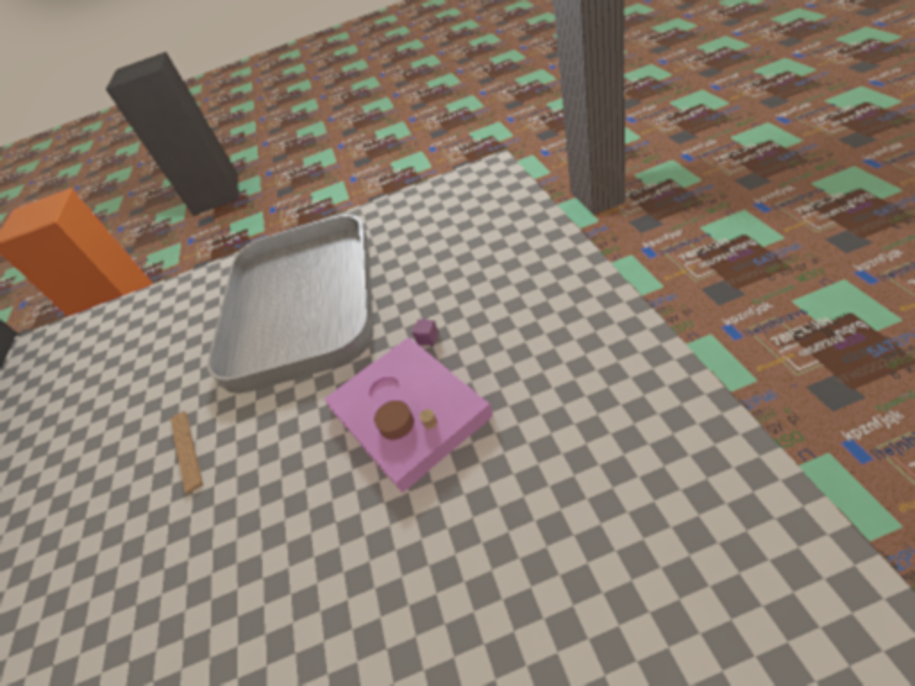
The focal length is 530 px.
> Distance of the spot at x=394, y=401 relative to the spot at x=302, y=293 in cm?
30.3 centimetres
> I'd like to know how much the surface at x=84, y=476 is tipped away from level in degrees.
0 deg
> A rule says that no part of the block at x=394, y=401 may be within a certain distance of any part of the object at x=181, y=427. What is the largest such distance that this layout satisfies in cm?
15.6 centimetres
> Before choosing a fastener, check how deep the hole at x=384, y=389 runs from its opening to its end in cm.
0.5 centimetres
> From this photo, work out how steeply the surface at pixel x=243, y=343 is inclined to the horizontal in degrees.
0 deg
